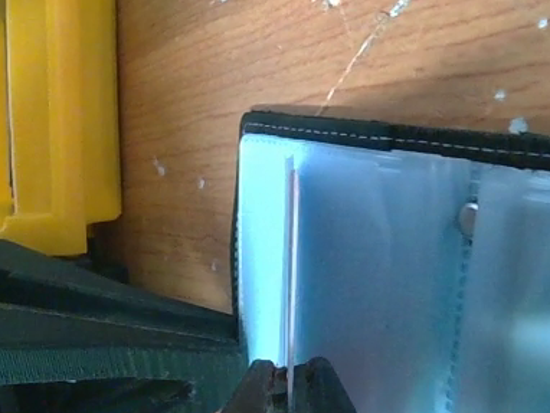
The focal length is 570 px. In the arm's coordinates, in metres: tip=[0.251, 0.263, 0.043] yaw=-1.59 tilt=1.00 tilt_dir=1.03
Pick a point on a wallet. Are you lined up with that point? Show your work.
Wallet: at (523, 304)
Where the gripper would land if lowered straight down: (391, 353)
Gap right in the picture ~ 0.027 m
Gap up in the picture ~ 0.015 m
Picture right, in the arm's axes = (cos(yaw), sin(yaw)) = (cos(-1.59), sin(-1.59)) = (-0.019, -1.000)
Picture up, in the arm's axes = (-sin(yaw), cos(yaw)) = (1.000, -0.019)
Move = gap right * picture right + gap up * picture up = 0.027 * (-0.019, -1.000) + 0.015 * (1.000, -0.019) = (0.014, -0.027) m
New position = tip + move = (0.251, 0.263) + (0.014, -0.027) = (0.265, 0.236) m
Length of the move = sqrt(0.014**2 + (-0.027)**2) = 0.030 m
Lined up (within 0.02 m)? 0.030 >= 0.02, so no
